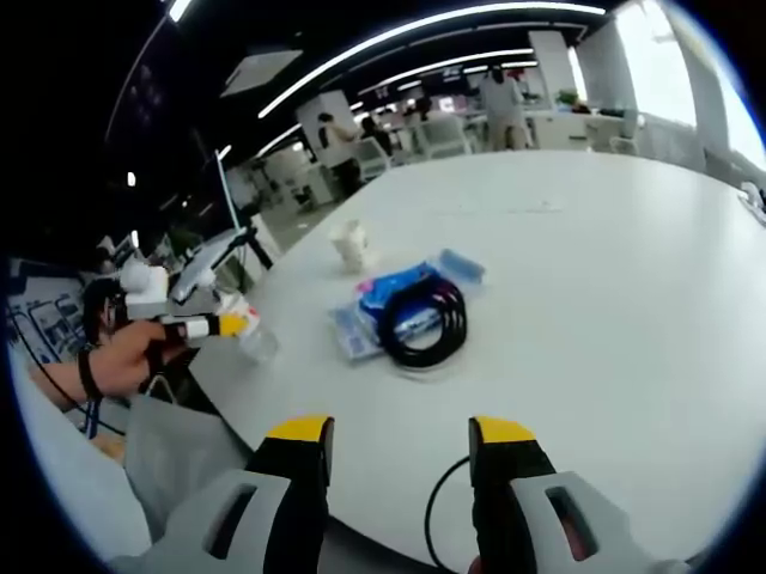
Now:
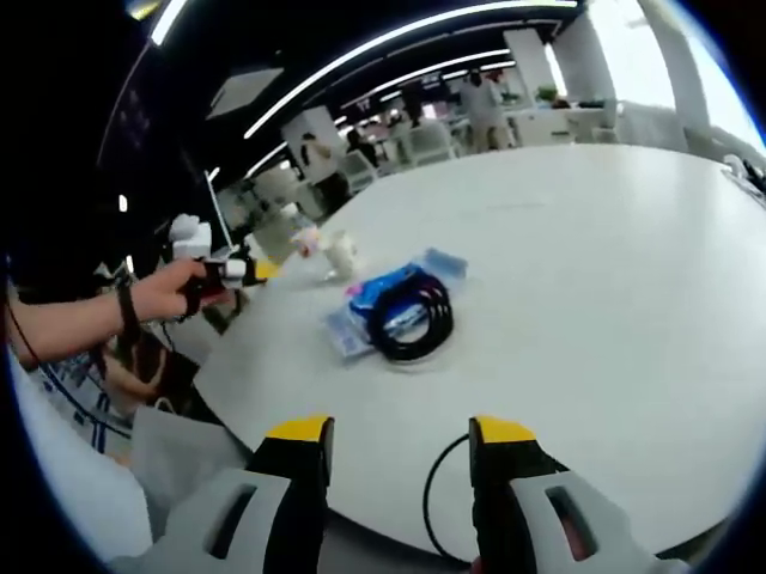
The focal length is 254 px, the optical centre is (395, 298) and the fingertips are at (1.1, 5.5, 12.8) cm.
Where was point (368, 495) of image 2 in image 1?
[369, 504]
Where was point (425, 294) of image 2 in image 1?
[439, 299]
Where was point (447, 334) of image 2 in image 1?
[459, 344]
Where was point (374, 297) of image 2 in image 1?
[385, 297]
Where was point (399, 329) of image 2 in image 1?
[410, 333]
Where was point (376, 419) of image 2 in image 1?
[381, 426]
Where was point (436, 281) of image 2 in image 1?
[451, 286]
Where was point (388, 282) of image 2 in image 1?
[401, 282]
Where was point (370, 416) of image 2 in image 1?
[375, 422]
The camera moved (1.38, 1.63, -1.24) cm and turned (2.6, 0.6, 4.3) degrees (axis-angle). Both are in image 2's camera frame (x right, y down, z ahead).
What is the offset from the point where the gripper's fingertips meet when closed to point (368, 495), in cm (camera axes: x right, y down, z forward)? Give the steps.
Match in image 1: (369, 504)
Lens distortion: too large to triangulate
Depth ≈ 18.1 cm
Right of the camera ≈ -2.5 cm
Down from the camera ≈ 18.2 cm
Offset = (right, down, depth) − fingertips = (-2.5, 18.2, 18.1) − (1.1, 5.5, 12.8) = (-3.6, 12.7, 5.3) cm
Is that point where the fingertips would close? no
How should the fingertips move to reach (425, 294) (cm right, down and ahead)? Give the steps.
Match in image 1: (439, 299)
Lens distortion: small
Without the rotation = (439, 299) rotated by (-2.6, -0.6, -4.3) degrees = (437, 307)
Shift in y = 307 − 294 = 13 px
Pixels from centre = 307 − 298 = 9 px
Depth = (focal length × move down − pixels from centre × move ahead) ÷ shift = (254 × 1.63 − 9 × (-1.24)) ÷ 13 = (414.02 − (-11.16)) ÷ 13 = 425.18 ÷ 13 = 32.7 cm
Right of the camera = (x − centre x) × depth ÷ focal length = (425 − 395) × 32.7 ÷ 254 = 3.9 cm
Down from the camera = (y − centre y) × depth ÷ focal length = (294 − 298) × 32.7 ÷ 254 = -0.5 cm
Offset = (right, down, depth) − fingertips = (3.9, -0.5, 32.7) − (1.1, 5.5, 12.8) = (2.8, -6.0, 19.9) cm
Is that point where the fingertips would close? no
